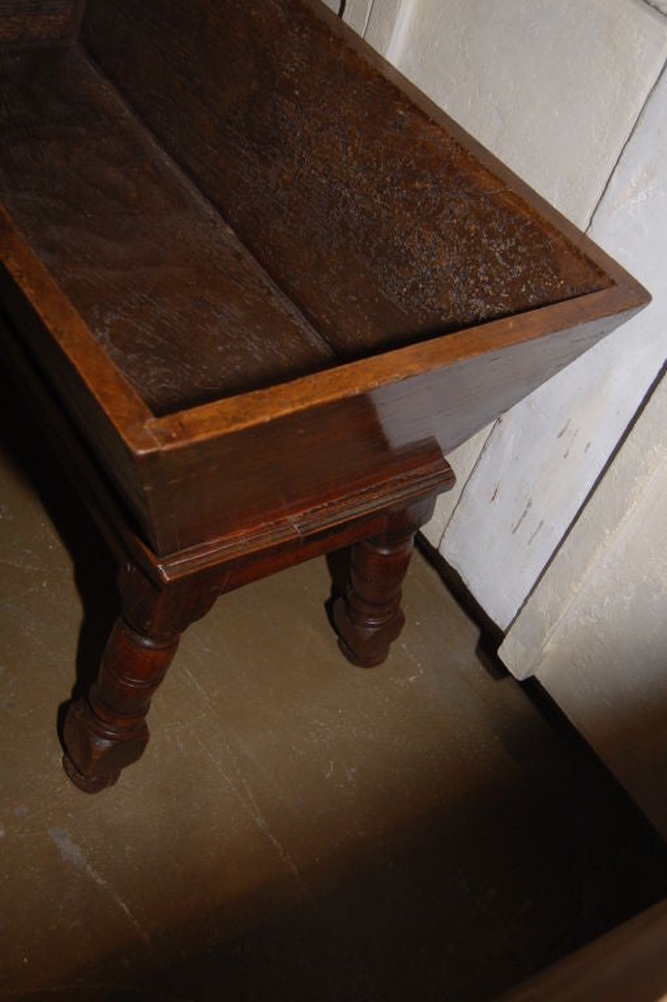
How far into the scene is the leg foot at (128, 677), counting from the camera?
A: 7.4 feet
B: 3.6 feet
Answer: A
How far is the point at (223, 269) from where the picture was taken?
A: 8.6 feet
B: 52.0 feet
C: 28.6 feet
D: 15.7 feet
Answer: A
Is the point at (340, 397) more distant from the camera than 3 feet?
A: No
B: Yes
Answer: B
